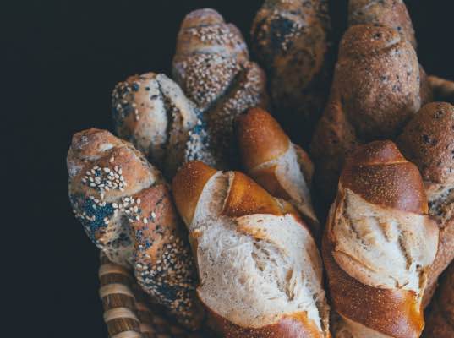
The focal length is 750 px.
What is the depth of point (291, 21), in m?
0.548
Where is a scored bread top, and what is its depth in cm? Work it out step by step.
Pixel: (251, 257)
Edges: (190, 162), (305, 336)
Apparent size = √((305 − 190)² + (336 − 162)²) = 209 px
Physical size ≈ 12.6 cm
Depth = focal length × physical size / apparent size = 750 × 12.6 / 209 = 45.2 cm
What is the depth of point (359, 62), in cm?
49.5
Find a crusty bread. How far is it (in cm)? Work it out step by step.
Pixel: (134, 219)
Edges: (79, 133), (198, 325)
Apparent size = √((198 − 79)² + (325 − 133)²) = 226 px
Physical size ≈ 14.4 cm
Depth = focal length × physical size / apparent size = 750 × 14.4 / 226 = 47.8 cm
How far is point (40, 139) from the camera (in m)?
0.627
